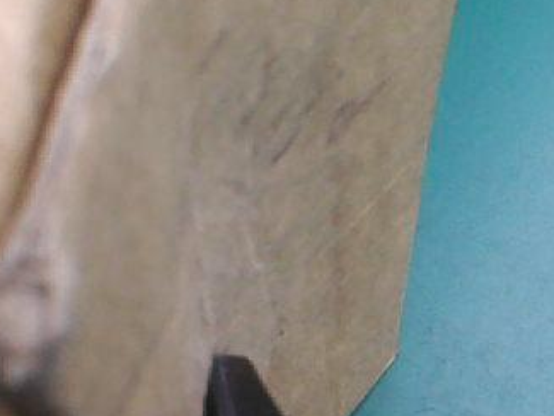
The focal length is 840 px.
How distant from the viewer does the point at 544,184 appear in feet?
0.814

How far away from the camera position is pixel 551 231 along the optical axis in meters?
0.241

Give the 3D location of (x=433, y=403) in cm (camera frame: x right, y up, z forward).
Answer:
(3.9, -4.9, 22.2)

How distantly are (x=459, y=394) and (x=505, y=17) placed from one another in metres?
0.123

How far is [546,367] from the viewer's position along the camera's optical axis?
0.733ft

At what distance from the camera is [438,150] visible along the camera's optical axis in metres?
0.257

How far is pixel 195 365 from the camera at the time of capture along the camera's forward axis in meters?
0.099

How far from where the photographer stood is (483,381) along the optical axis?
22.3 centimetres

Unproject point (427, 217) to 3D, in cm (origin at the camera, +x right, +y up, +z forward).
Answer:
(4.2, -0.3, 24.7)

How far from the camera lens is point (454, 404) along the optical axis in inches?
8.70

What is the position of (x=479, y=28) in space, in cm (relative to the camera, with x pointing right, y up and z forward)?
(6.3, 5.7, 27.6)

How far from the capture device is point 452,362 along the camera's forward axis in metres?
0.226

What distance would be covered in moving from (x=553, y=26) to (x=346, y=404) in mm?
142

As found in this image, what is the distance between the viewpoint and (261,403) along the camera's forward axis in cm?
10.3
